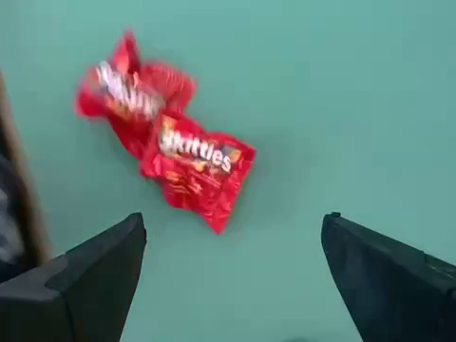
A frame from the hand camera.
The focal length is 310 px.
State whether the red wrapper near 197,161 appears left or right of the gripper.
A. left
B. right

A

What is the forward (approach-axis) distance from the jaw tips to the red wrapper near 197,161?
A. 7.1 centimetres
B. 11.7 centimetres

B

